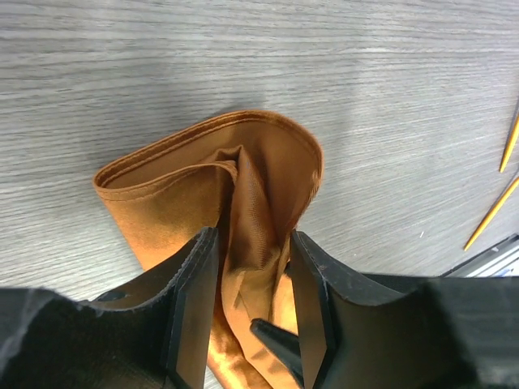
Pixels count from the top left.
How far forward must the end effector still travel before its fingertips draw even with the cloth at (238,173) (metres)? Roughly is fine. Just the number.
0.03
